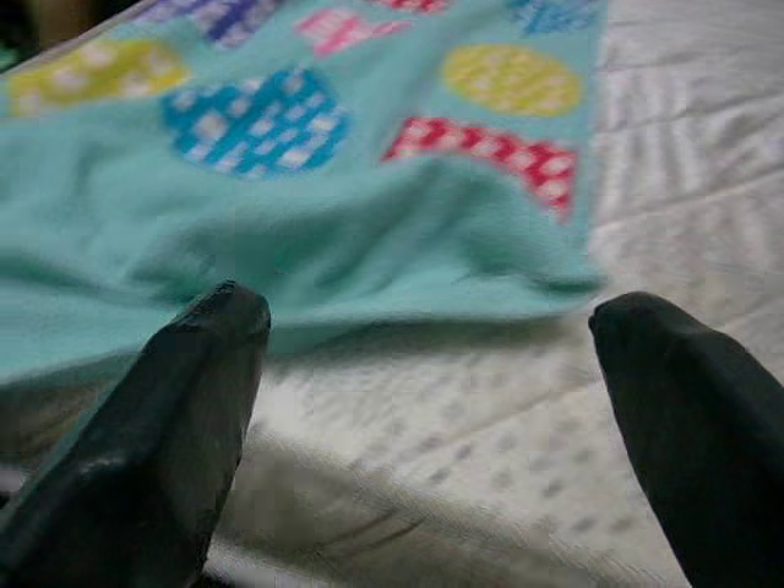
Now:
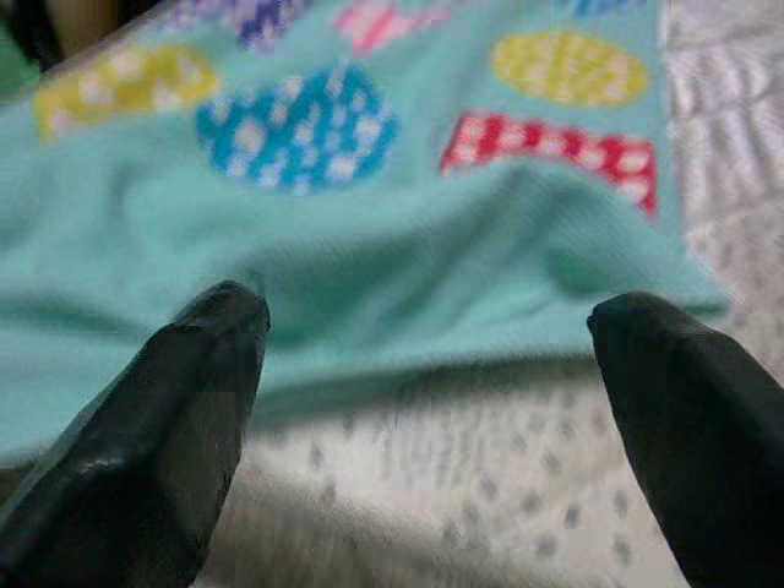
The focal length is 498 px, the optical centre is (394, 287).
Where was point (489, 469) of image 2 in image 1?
[399, 413]
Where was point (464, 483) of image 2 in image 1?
[377, 423]
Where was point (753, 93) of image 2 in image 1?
[674, 113]
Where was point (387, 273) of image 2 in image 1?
[319, 244]
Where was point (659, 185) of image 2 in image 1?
[576, 187]
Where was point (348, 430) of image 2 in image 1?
[279, 376]
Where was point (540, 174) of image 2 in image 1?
[458, 166]
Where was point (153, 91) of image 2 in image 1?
[123, 80]
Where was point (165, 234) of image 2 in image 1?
[127, 207]
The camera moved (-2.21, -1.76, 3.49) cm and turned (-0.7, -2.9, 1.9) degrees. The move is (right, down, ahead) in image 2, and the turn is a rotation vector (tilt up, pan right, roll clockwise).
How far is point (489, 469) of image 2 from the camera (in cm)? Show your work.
In image 1: (399, 413)
Lens distortion: small
Corrected for the turn = (399, 413) rotated by (0.7, 2.9, -1.9) degrees = (428, 406)
Parallax in y = 406 − 469 = -63 px
Pixels from centre = 406 − 287 = 119 px
Depth = (focal length × move down − pixels from centre × move ahead) ÷ parallax = (498 × (-1.76) − 119 × 3.49) ÷ (-63) = (-876.48 − 415.31) ÷ (-63) = -1291.79 ÷ (-63) = 20.5 cm
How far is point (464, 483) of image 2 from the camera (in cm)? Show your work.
In image 1: (377, 423)
Lens distortion: small
Corrected for the turn = (377, 423) rotated by (0.7, 2.9, -1.9) degrees = (407, 417)
Parallax in y = 417 − 483 = -66 px
Pixels from centre = 417 − 287 = 130 px
Depth = (focal length × move down − pixels from centre × move ahead) ÷ parallax = (498 × (-1.76) − 130 × 3.49) ÷ (-66) = (-876.48 − 453.7) ÷ (-66) = -1330.18 ÷ (-66) = 20.2 cm
